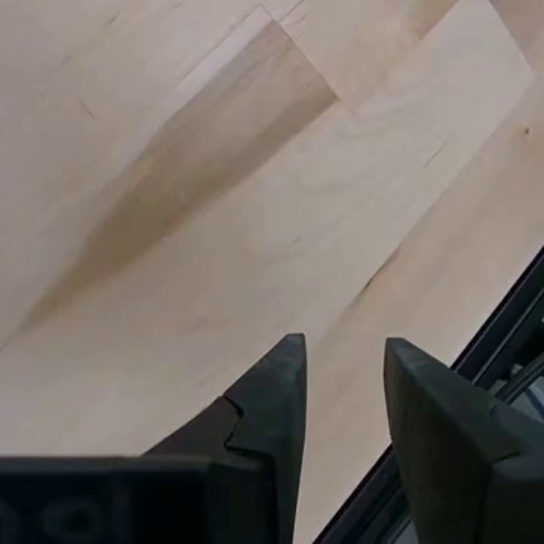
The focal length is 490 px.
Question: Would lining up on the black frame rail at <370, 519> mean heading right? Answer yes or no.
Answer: yes

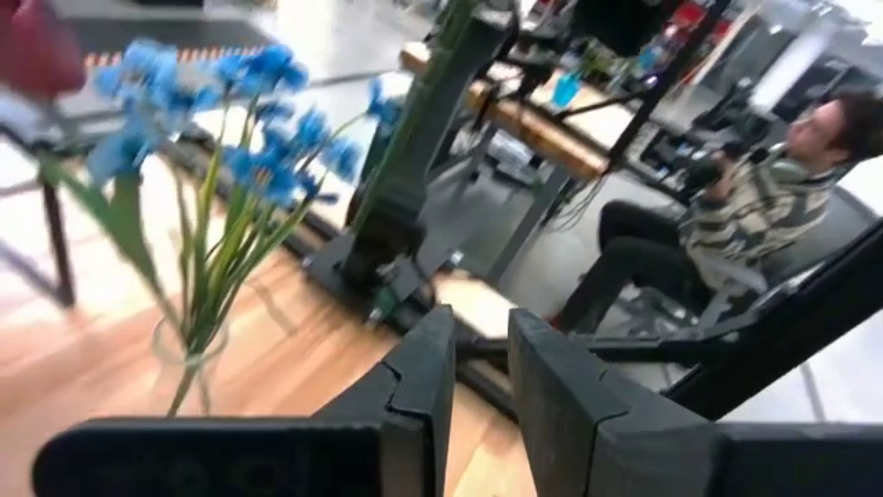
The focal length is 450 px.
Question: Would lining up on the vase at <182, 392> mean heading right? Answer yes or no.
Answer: no

